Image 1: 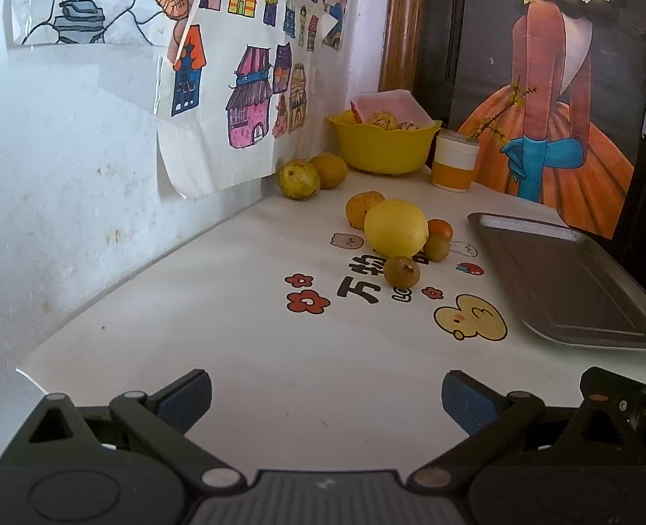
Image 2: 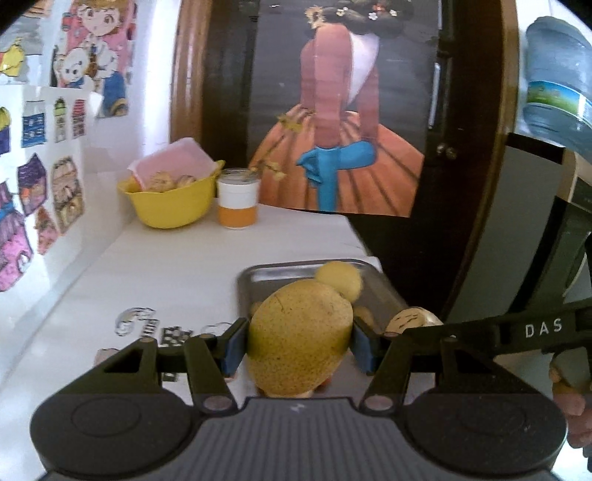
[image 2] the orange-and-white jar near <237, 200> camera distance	19.4 inches
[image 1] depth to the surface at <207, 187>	11.9 inches
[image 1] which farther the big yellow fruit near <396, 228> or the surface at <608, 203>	the surface at <608, 203>
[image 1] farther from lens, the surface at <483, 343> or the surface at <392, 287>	the surface at <392, 287>
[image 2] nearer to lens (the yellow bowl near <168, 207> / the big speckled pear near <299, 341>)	the big speckled pear
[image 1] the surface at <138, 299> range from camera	8.9 inches
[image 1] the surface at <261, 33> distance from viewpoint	12.5 inches
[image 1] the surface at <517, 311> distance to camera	10.2 inches
